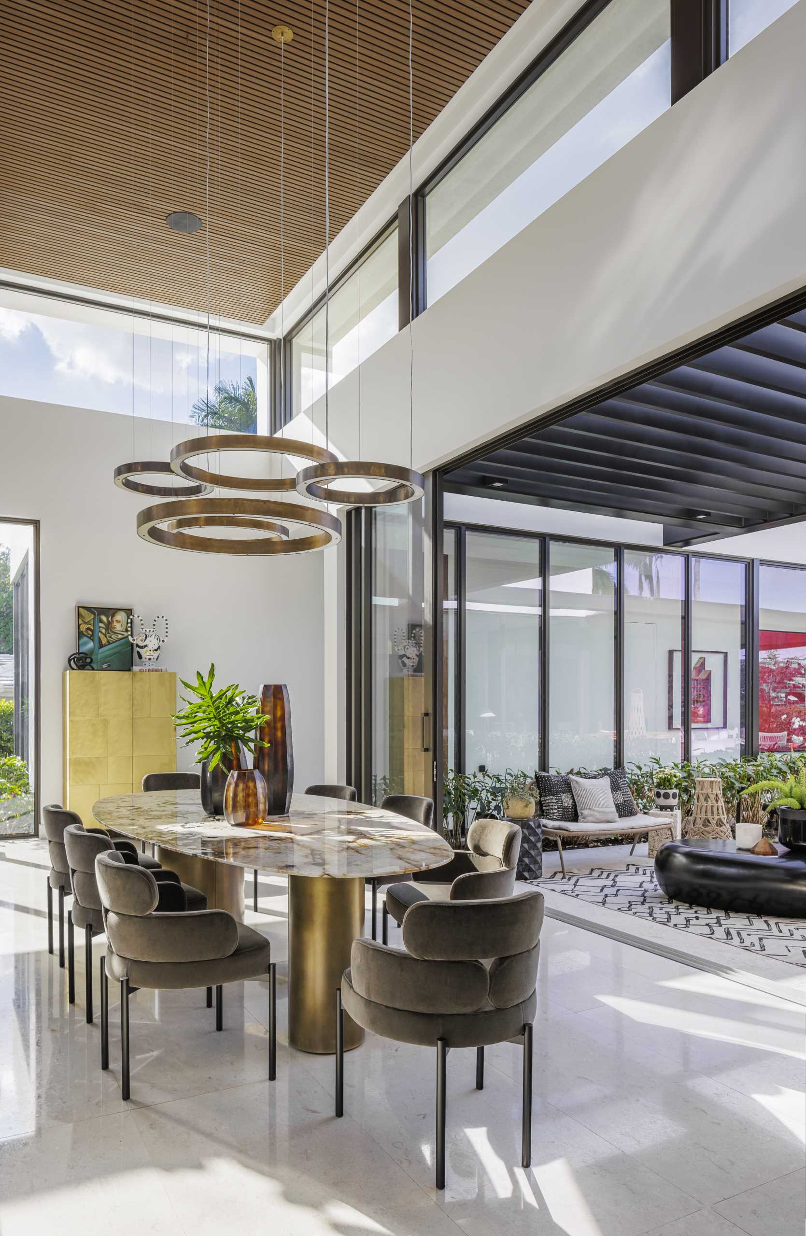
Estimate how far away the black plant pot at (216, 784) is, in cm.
412.5
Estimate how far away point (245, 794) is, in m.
3.846
